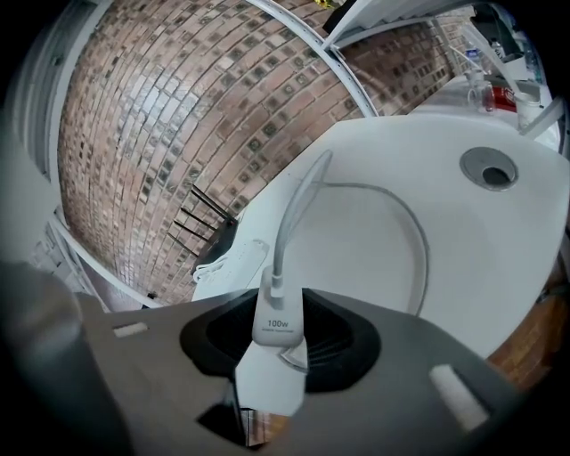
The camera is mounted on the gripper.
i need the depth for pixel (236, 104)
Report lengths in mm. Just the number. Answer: 362
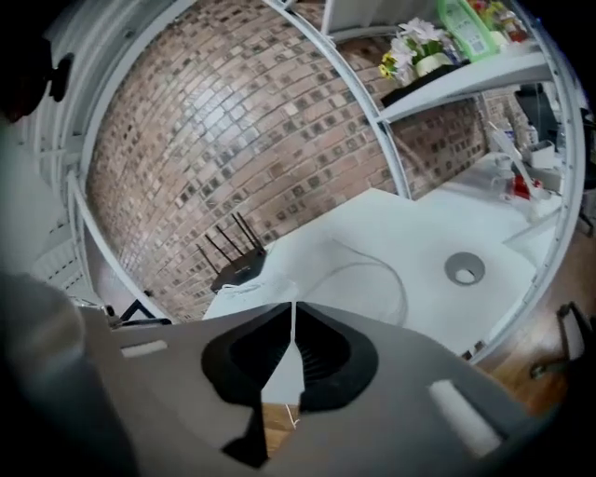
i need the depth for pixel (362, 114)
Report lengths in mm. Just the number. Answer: 431
